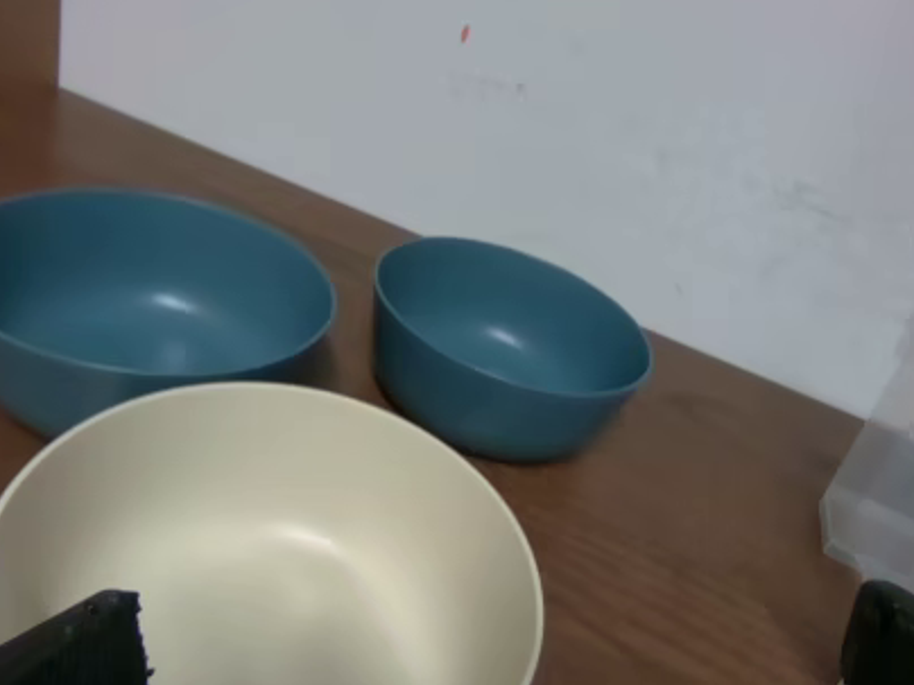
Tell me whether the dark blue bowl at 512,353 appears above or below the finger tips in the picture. In the picture, the dark blue bowl at 512,353 is above the finger tips.
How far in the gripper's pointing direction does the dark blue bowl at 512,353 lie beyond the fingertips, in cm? Estimated 37.5 cm.
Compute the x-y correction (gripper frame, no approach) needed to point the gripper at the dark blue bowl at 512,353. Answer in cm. Move the gripper 2.1 cm to the right and 13.7 cm down.
